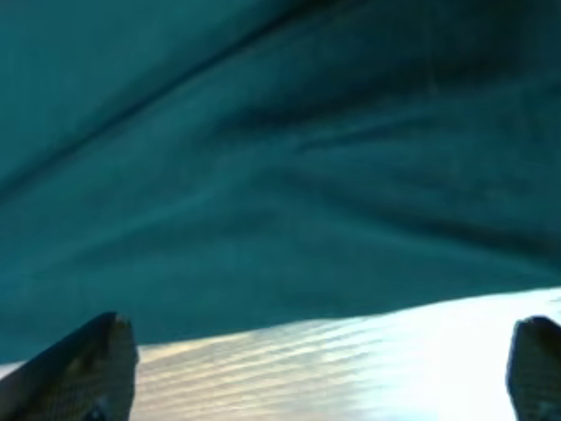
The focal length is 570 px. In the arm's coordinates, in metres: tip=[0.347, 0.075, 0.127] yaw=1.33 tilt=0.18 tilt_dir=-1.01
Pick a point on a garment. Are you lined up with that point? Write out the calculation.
Garment: pixel (284, 114)
Going straight down, the gripper lands at: (369, 43)
Error right in the picture ≈ -0.031 m
Error up in the picture ≈ -0.031 m
Picture right, in the arm's axes = (cos(yaw), sin(yaw)) = (cos(1.33), sin(1.33)) = (0.238, 0.971)
Picture up, in the arm's axes = (-sin(yaw), cos(yaw)) = (-0.971, 0.238)
Move = error right · picture right + error up · picture up = -0.031 · (0.238, 0.971) + (-0.031) · (-0.971, 0.238) = (0.023, -0.037) m
New position = tip + move = (0.347, 0.075) + (0.023, -0.037) = (0.370, 0.038) m
Distance to move = √(0.023² + (-0.037)²) = 0.044 m
Lined up (within 0.02 m)? 0.044 ≥ 0.02, so no
